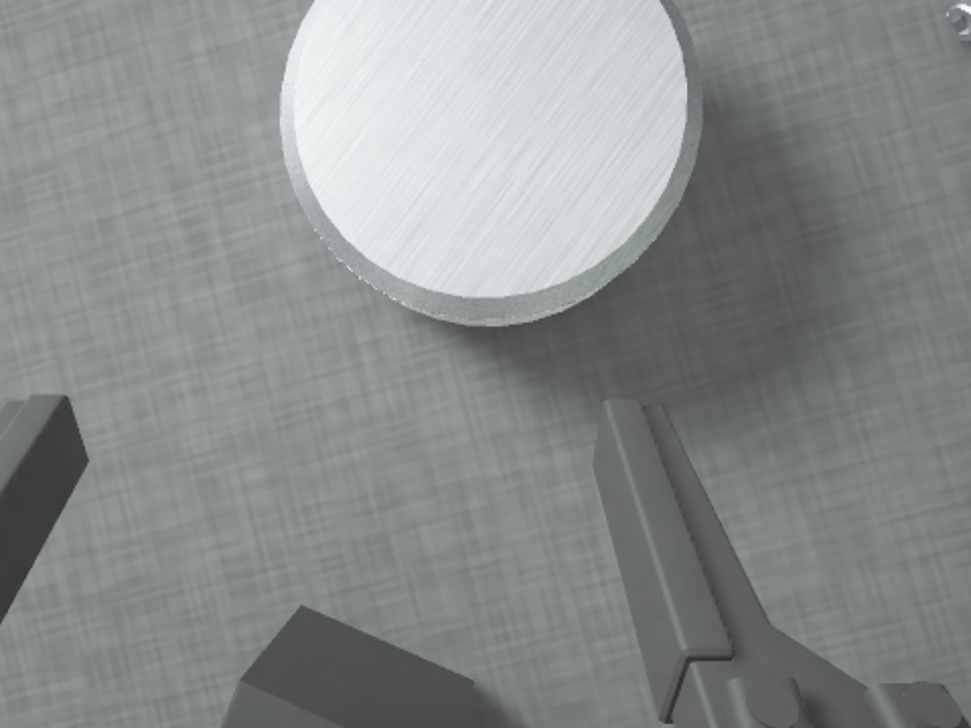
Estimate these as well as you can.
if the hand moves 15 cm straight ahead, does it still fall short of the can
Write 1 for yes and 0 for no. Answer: 0
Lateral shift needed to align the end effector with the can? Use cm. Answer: Right: 2.6 cm.
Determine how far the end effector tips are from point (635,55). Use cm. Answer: About 9.2 cm.
